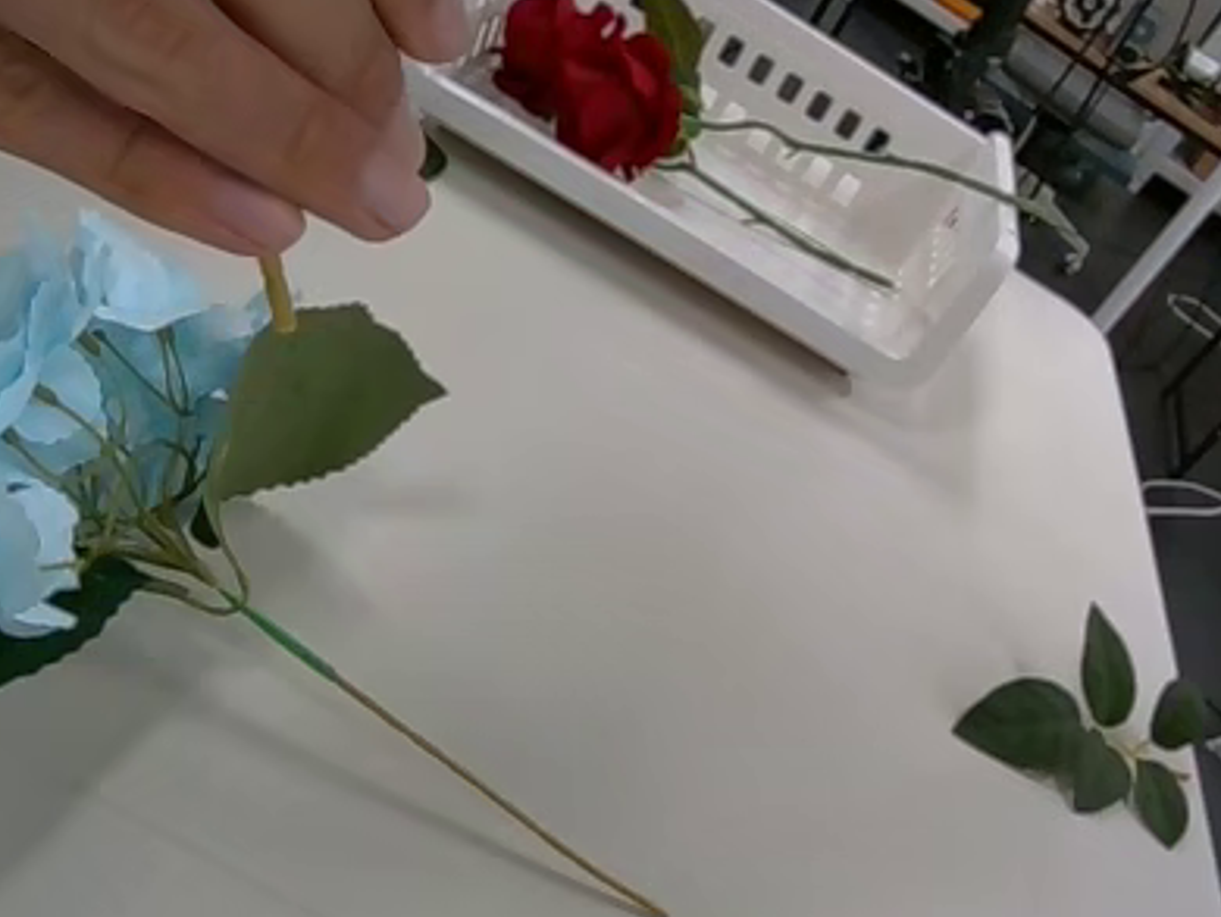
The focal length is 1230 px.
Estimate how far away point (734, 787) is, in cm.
45.1
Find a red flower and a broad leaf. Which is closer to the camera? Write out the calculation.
Red flower: pixel (618, 101), depth ≈ 75.6 cm
Broad leaf: pixel (1106, 677), depth ≈ 61.7 cm
Compare the depths: 61.7 < 75.6
Closer to the camera: broad leaf
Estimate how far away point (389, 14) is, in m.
0.19
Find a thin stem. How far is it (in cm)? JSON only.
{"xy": [289, 643], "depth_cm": 38.6}
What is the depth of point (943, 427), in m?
0.77
